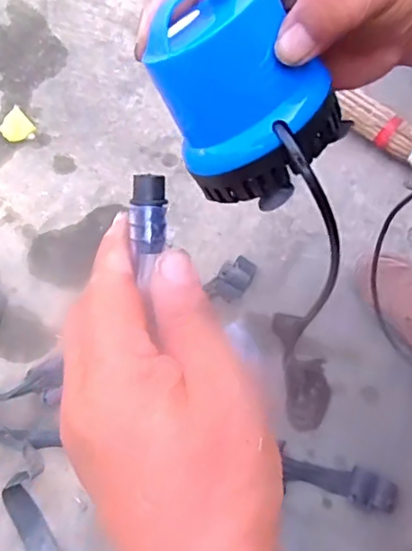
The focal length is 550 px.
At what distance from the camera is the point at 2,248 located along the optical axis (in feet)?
2.49

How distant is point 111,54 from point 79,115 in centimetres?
12.8

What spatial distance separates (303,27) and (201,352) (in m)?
0.14

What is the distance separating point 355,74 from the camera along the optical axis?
30.4 centimetres

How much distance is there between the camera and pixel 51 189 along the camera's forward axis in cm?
81.6

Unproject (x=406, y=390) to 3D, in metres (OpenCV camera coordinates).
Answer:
(0.254, 0.147, 0.746)

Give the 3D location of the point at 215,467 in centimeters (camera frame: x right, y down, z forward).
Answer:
(0.2, 6.5, 18.9)

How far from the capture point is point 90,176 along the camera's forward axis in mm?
832

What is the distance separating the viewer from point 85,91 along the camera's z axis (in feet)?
2.91

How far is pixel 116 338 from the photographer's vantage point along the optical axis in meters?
0.20

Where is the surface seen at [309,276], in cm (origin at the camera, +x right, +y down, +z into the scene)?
(14.5, 0.1, 81.8)

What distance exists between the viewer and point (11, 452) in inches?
27.72

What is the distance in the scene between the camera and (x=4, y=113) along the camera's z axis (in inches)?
33.66

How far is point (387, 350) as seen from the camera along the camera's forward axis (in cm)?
75.6
